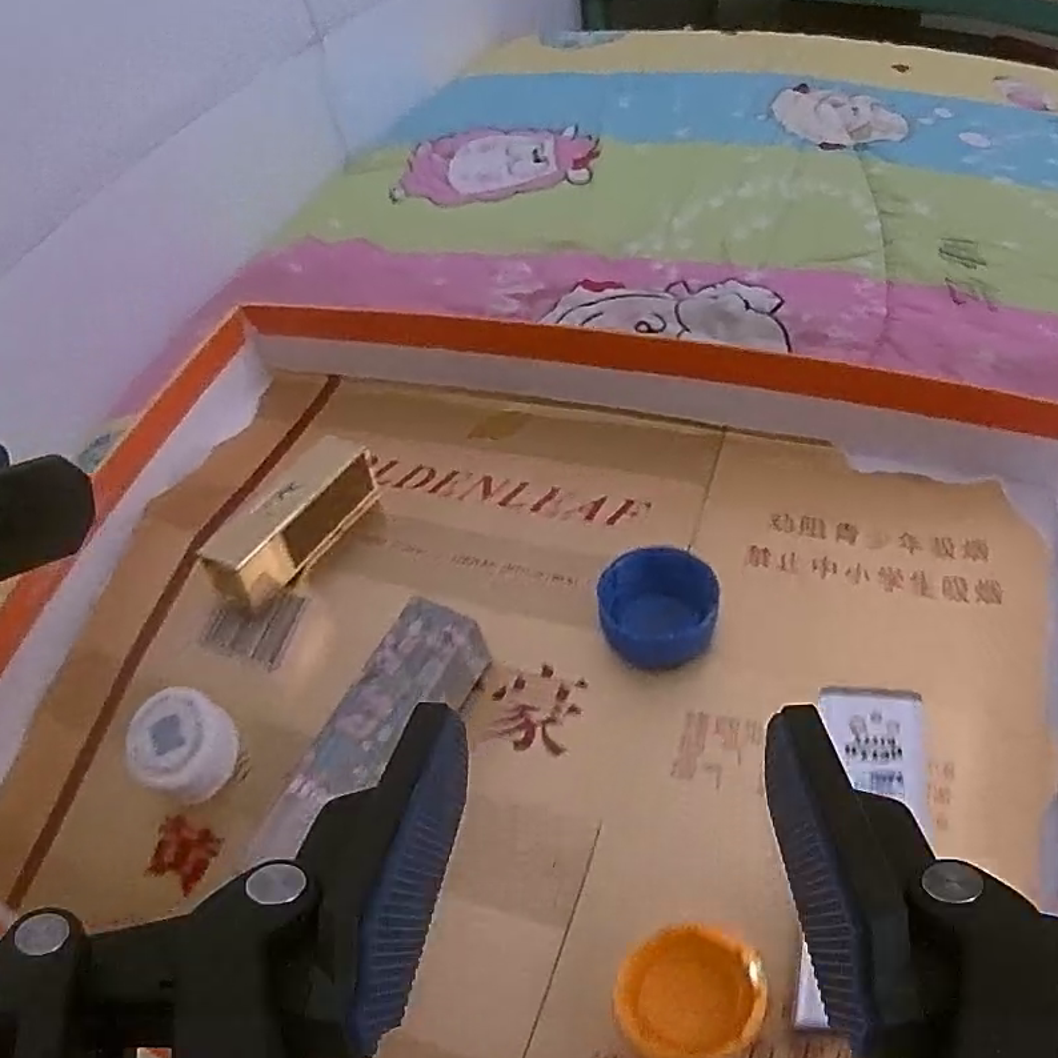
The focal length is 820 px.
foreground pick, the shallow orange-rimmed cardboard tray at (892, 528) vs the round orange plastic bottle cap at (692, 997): round orange plastic bottle cap
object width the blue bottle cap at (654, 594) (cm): 3.0
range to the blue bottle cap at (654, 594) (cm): 21.2
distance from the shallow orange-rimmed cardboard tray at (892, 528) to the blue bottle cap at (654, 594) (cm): 7.3
